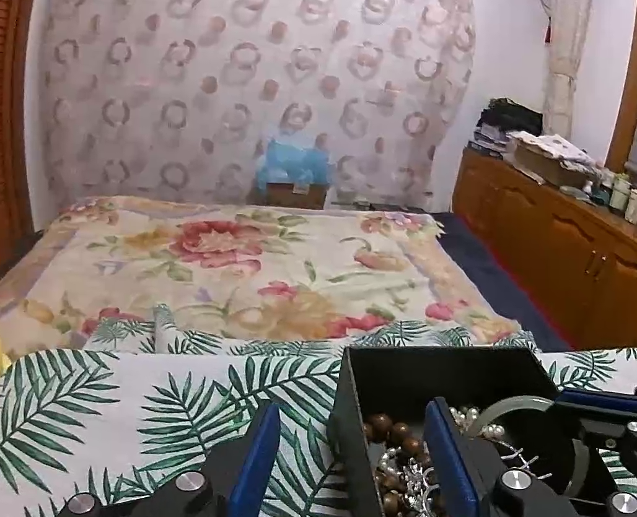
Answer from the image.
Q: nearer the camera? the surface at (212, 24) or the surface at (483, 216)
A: surface at (212, 24)
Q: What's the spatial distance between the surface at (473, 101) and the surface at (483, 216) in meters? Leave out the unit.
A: 0.70
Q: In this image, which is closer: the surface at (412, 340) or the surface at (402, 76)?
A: surface at (412, 340)
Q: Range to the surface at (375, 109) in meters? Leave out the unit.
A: 1.93
